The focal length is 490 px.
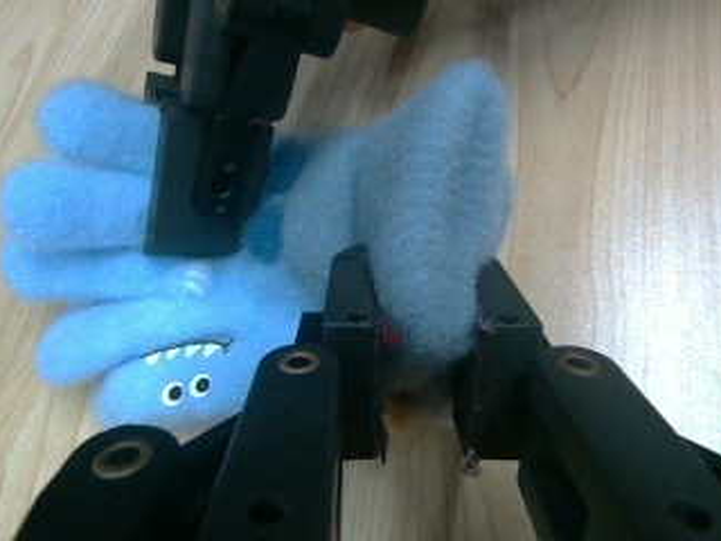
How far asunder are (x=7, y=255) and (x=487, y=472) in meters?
0.125

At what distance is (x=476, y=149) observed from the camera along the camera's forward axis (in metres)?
0.085

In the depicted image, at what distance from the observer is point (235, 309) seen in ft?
0.333

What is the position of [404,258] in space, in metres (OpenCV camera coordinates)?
(0.007, -0.002, 0.082)

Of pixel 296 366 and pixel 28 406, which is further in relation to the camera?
pixel 28 406

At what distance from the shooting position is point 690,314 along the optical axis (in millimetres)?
111

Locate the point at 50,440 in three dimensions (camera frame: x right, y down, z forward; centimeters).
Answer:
(-8.3, 4.6, 13.2)

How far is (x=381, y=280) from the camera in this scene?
0.085m

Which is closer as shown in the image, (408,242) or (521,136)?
(408,242)

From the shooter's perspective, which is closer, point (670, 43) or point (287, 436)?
point (287, 436)

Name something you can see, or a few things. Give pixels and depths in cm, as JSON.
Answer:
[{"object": "blue glove", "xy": [228, 296], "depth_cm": 10.3}]

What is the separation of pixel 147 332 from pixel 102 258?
0.020 meters

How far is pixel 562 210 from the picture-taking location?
0.424ft

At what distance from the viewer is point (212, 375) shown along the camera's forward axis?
0.099 m

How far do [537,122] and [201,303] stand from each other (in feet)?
0.350

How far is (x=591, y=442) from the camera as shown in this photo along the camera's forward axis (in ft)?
0.182

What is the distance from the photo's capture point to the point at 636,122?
0.446 feet

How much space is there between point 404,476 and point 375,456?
1.36 inches
